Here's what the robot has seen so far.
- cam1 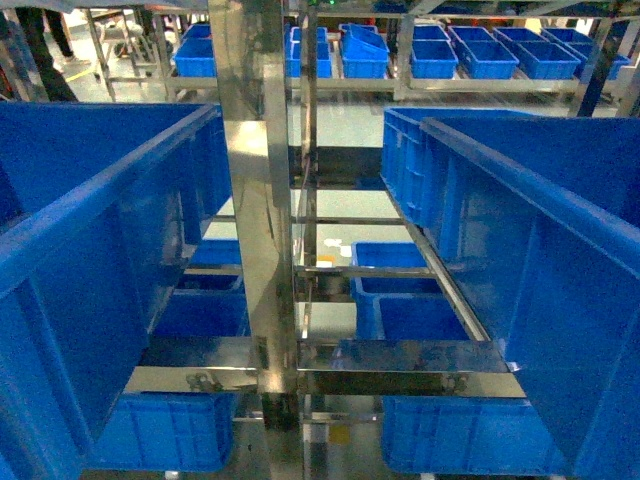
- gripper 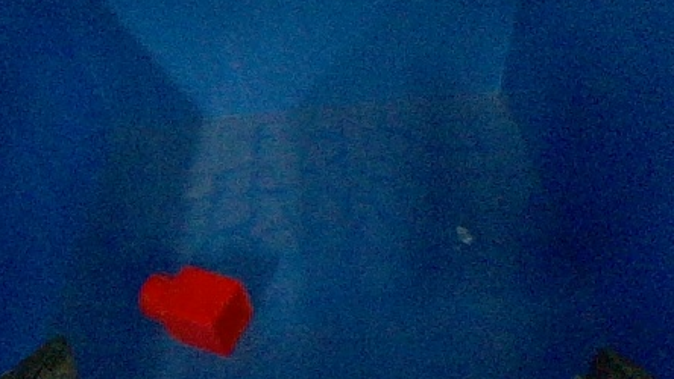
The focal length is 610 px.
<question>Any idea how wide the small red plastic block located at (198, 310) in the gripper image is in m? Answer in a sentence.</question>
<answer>Side to side, the width of the small red plastic block located at (198, 310) in the gripper image is about 0.044 metres.</answer>
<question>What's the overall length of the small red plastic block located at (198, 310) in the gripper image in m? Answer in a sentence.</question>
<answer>Taking its longest dimension, the small red plastic block located at (198, 310) in the gripper image measures about 0.063 metres.</answer>
